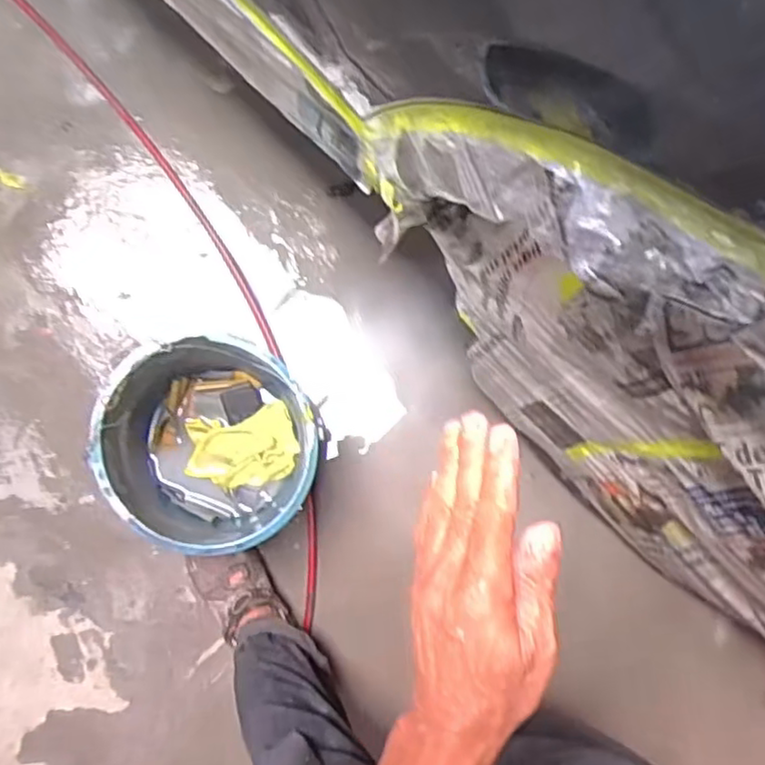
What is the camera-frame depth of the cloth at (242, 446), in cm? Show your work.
Edges: (191, 446), (301, 446)
Physical size across the line of sight: about 15.9 cm
Size in the image = 301 - 191 = 110 px
Focal length: about 680 px
Depth = focal length * physical size / size in the image = 680 * 15.9 / 110 = 98.3 cm
